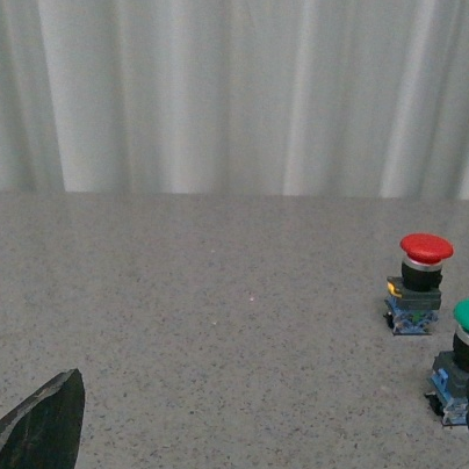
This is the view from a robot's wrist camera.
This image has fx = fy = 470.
The red button near (421, 282) is positioned to the gripper's right.
The remaining forward travel before the fingers are even with the red button near (421, 282) is 0.23m.
